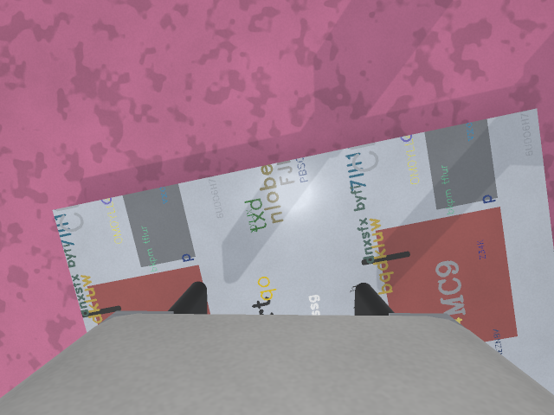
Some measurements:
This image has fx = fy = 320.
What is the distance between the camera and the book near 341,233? 14.4 centimetres
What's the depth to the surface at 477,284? 14.5 centimetres
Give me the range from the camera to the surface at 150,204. 14.6 centimetres
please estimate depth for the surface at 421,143 13.9 centimetres
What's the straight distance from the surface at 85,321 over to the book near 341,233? 12.8 centimetres
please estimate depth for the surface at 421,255 14.4 centimetres
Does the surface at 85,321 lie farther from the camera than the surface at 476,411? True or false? True
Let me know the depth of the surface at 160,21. 14.7 centimetres
